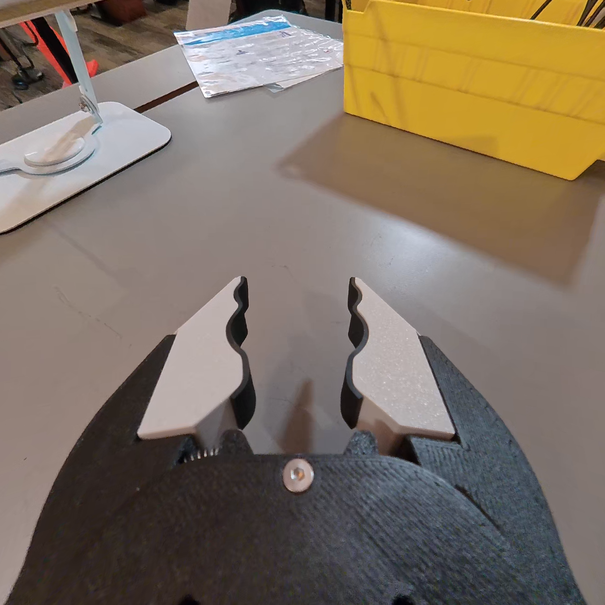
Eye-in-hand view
Tell me the distance from the camera to the point at 342,285.
About 20.4 cm.

Depth to the point at 367,13, please.
23.9 cm, roughly.

Camera distance of the point at 295,397?
I'd say 16.4 cm.

Give the depth of the point at 123,51 relative to the camera.
The depth is 242.8 cm.

What's the range from the camera to the point at 356,397?
Close to 7.1 cm.

